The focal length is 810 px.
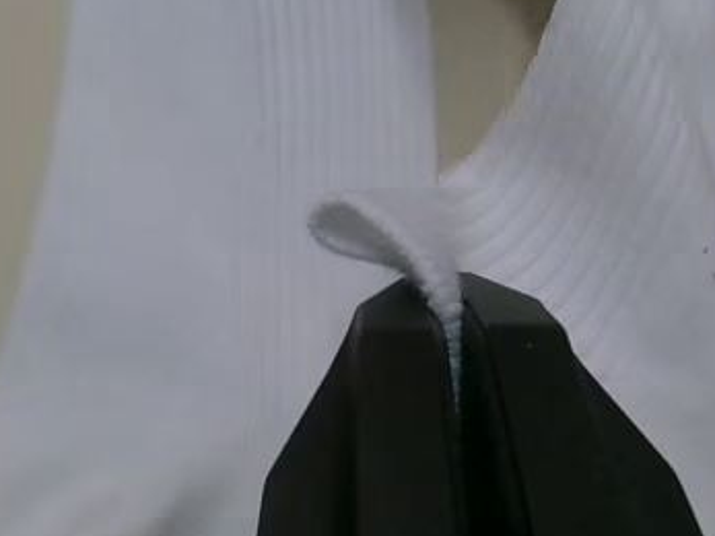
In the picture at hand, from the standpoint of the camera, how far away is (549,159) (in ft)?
0.469

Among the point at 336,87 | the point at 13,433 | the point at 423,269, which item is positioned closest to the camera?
the point at 423,269

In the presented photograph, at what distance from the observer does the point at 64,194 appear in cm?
15.6

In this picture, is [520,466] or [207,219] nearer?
[520,466]

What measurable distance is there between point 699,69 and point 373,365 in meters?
0.138

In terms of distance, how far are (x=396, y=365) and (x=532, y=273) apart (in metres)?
0.066

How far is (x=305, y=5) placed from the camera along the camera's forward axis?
0.187 meters

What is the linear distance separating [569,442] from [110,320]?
96mm

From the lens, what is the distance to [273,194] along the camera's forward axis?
161 mm

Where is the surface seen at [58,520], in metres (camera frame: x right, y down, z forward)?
(-0.044, 0.037, 0.120)

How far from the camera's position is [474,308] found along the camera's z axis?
8.2 cm

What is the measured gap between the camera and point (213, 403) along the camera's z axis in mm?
136

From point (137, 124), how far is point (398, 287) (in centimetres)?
9.1

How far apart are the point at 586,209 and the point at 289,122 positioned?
6.5cm

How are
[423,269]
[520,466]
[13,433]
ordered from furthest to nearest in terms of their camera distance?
[13,433], [423,269], [520,466]

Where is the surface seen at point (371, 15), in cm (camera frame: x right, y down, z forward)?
(0.3, -6.0, 19.0)

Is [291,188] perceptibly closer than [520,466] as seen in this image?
No

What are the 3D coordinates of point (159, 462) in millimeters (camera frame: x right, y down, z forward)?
(-31, 30, 127)

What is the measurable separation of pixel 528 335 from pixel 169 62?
124mm

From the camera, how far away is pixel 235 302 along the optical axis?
0.148m

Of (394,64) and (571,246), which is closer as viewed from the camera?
(571,246)

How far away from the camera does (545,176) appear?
142 mm

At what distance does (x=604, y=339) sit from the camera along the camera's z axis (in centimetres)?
12.8
